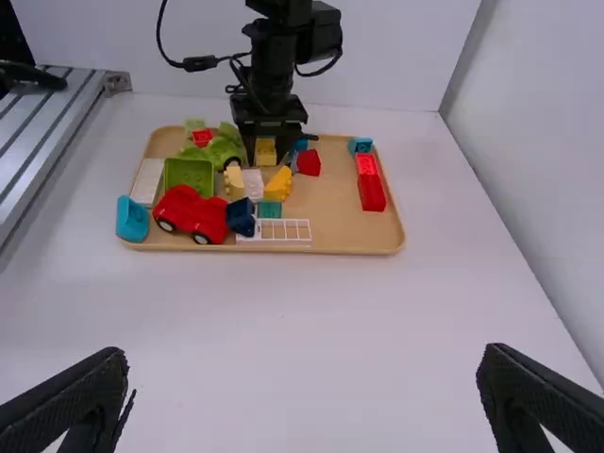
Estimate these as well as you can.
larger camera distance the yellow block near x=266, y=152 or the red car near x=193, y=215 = The yellow block.
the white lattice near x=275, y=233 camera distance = 48.1 cm.
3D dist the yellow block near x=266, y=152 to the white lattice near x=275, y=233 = 15.9 cm.
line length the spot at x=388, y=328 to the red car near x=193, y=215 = 26.8 cm.
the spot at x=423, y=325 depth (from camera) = 43.1 cm.
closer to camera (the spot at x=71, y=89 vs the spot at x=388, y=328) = The spot at x=388, y=328.
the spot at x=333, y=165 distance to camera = 61.5 cm.
